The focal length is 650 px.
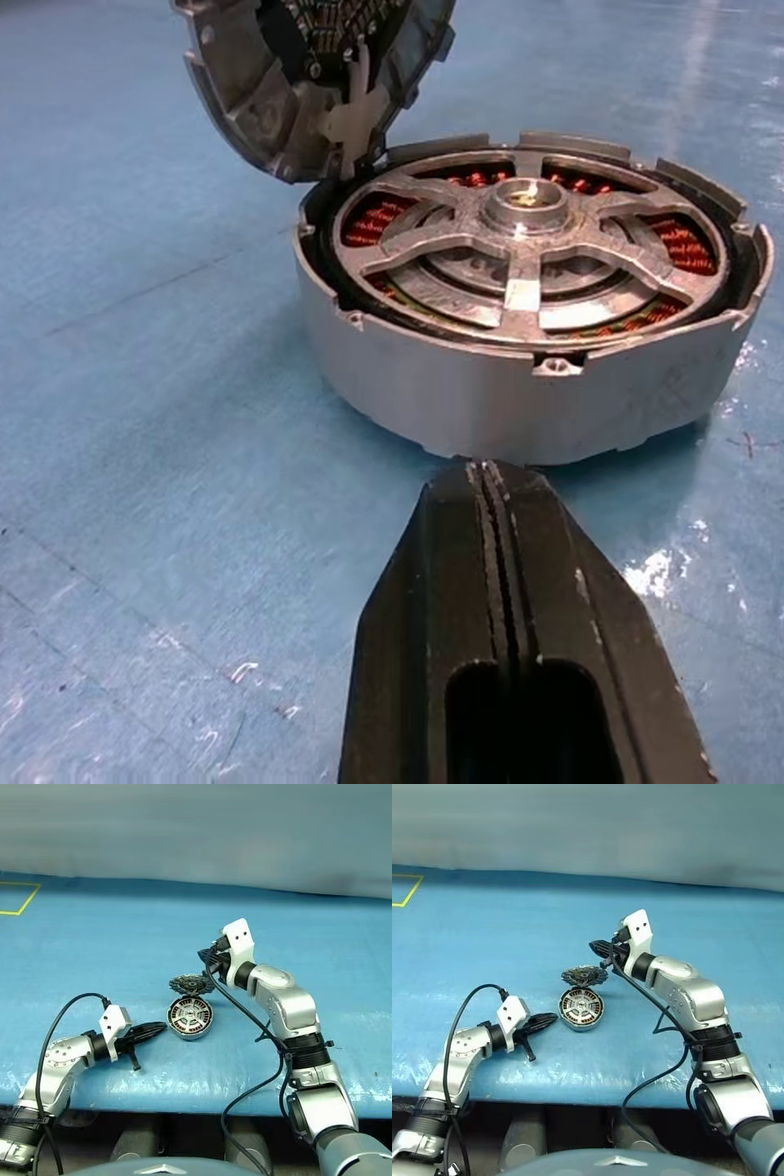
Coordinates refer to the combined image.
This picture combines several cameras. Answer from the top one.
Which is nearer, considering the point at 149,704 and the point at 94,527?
the point at 149,704

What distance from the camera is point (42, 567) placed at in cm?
11.2

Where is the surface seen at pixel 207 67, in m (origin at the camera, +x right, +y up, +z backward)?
(-0.031, 0.055, -0.109)

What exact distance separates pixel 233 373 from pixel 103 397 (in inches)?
1.12

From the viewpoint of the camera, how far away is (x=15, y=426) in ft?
0.452

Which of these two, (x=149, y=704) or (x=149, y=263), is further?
(x=149, y=263)

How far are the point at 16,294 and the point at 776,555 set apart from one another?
18.9cm

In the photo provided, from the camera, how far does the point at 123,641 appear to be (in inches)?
4.02

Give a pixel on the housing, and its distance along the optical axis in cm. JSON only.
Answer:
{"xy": [532, 385], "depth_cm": 10.0}

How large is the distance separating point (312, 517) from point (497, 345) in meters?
0.047

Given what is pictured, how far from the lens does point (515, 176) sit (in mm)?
158

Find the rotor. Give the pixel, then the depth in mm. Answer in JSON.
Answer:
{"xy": [527, 245], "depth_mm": 125}

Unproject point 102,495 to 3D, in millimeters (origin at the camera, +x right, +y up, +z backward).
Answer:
(-55, -20, -123)

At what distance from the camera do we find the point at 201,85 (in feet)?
0.368

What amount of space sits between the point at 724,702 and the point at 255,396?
0.342ft

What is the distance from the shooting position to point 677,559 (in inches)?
4.28

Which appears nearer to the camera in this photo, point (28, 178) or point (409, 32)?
point (409, 32)

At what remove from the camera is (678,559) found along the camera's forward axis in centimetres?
10.9

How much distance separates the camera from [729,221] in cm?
12.9
